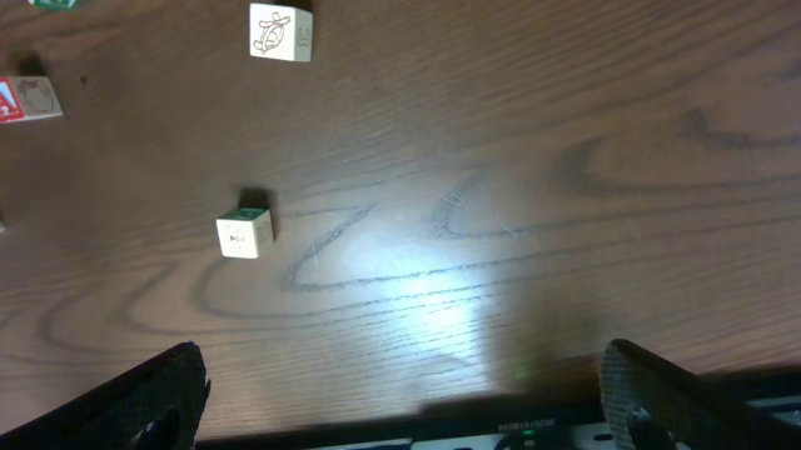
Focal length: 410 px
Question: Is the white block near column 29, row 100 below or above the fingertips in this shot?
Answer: above

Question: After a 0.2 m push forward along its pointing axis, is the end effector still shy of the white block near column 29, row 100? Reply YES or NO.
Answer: YES

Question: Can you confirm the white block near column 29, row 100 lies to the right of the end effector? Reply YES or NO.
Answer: NO

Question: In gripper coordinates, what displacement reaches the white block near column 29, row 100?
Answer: left 0.282 m, up 0.029 m and forward 0.245 m

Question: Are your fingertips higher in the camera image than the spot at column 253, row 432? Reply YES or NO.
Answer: YES

